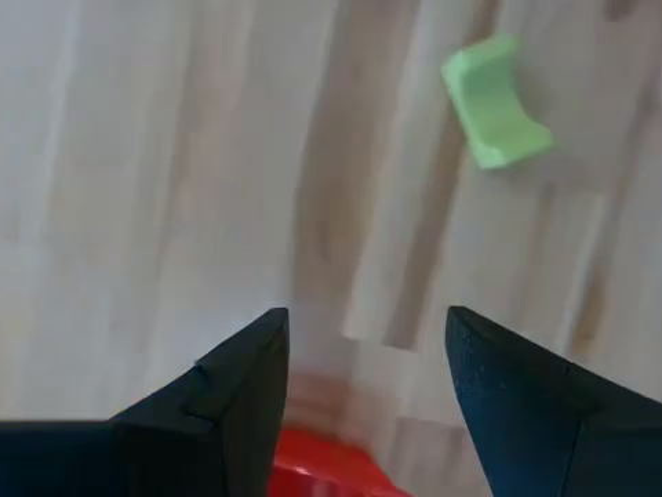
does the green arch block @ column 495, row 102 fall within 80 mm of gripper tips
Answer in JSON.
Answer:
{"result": false}
